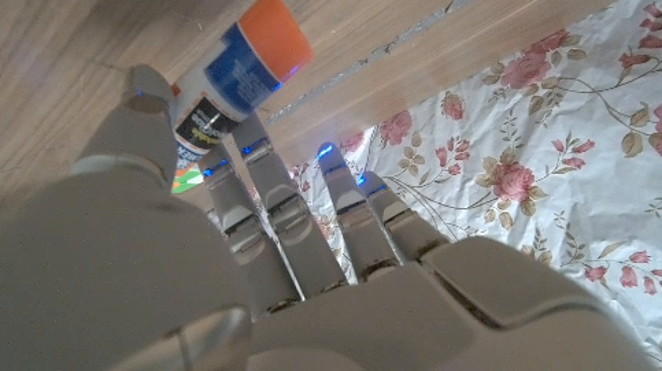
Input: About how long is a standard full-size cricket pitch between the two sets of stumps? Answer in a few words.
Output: About 20 metres (22 yards)
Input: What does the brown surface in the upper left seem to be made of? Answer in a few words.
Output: Wood or wood laminate
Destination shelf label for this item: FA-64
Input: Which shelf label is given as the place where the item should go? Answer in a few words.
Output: FA-64
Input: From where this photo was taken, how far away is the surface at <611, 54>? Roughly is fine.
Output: 17in
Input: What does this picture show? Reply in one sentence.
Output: A grey robotic hand with small blue lights is next to a tube with an orange cap, with wooden surfaces and a floral-patterned covering around it.
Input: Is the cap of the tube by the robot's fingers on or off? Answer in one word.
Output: On
